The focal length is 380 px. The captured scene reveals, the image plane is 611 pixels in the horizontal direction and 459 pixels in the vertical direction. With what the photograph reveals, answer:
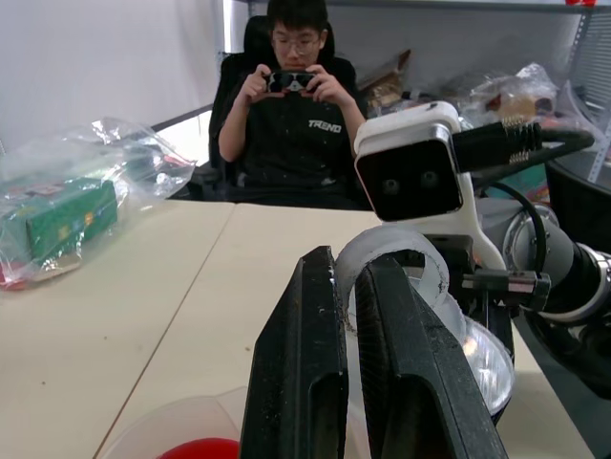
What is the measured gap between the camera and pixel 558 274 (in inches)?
10.40

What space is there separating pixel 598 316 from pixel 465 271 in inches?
8.23

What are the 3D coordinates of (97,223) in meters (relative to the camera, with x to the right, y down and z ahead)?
(-0.303, -0.013, 0.544)

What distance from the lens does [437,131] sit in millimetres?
154

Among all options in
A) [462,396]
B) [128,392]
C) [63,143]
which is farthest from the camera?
[63,143]

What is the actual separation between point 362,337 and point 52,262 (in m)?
0.507

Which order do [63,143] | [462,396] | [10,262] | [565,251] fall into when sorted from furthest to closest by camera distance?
[63,143] > [10,262] > [565,251] > [462,396]

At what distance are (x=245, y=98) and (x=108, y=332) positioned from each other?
2.444ft

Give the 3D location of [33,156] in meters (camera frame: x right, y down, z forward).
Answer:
(-0.415, -0.116, 0.566)

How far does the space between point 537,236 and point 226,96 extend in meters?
0.972

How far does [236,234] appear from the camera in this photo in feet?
1.958

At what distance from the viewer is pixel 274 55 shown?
1.022 meters

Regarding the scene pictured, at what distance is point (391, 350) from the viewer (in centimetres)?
6.3

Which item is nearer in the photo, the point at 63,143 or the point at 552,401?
the point at 552,401

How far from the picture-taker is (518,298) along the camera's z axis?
0.503ft

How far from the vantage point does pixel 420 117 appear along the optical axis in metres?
0.160

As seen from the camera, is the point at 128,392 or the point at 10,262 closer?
the point at 128,392

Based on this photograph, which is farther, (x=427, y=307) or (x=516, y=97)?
(x=516, y=97)

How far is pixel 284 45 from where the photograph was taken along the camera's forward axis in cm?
95.3

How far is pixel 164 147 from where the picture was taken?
656 mm

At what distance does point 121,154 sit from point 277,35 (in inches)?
21.43

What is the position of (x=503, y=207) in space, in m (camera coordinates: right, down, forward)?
(0.135, -0.017, 0.254)

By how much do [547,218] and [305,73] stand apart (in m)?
0.792
